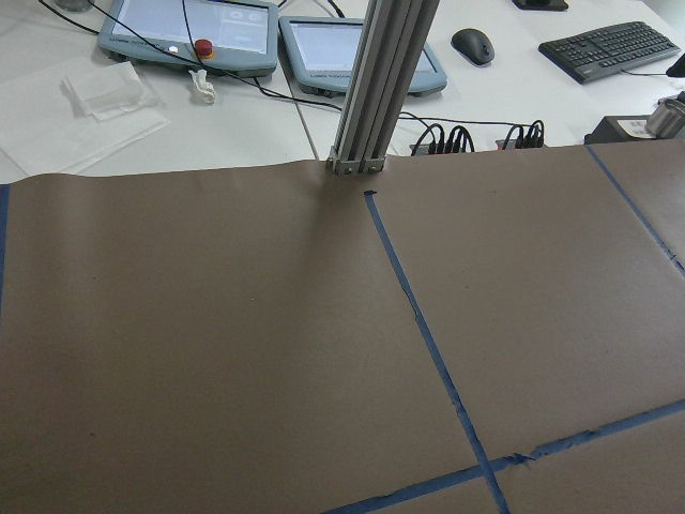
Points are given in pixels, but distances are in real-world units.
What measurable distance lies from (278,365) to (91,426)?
0.537 feet

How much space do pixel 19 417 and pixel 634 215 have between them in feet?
2.54

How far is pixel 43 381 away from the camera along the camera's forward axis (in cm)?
42.2

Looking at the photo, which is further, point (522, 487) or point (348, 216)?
point (348, 216)

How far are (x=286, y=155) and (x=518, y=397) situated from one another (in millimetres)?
495

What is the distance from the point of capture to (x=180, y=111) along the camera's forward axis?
0.80 m

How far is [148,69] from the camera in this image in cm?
84.2

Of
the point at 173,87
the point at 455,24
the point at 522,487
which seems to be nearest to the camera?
the point at 522,487

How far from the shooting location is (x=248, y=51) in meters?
0.88

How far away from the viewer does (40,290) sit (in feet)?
1.54

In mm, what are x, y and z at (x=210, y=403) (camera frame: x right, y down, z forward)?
(-117, 127, 440)

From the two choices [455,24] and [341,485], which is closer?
[341,485]

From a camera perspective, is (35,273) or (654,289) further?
(654,289)

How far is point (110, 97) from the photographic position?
2.535ft

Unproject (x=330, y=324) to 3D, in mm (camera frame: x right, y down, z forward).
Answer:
(-13, 67, 510)

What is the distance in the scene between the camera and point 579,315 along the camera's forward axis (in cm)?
58.4

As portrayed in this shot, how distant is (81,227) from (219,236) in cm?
14.0

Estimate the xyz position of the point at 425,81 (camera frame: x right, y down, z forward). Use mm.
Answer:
(155, -335, 937)

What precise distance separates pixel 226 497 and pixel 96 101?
0.63 metres

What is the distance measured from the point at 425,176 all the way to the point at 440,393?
0.31 m

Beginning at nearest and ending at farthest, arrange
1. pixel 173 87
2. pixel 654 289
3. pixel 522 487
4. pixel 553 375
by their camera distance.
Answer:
pixel 522 487 → pixel 553 375 → pixel 654 289 → pixel 173 87

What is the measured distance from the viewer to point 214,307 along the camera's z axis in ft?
1.62

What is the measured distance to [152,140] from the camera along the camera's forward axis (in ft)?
2.46
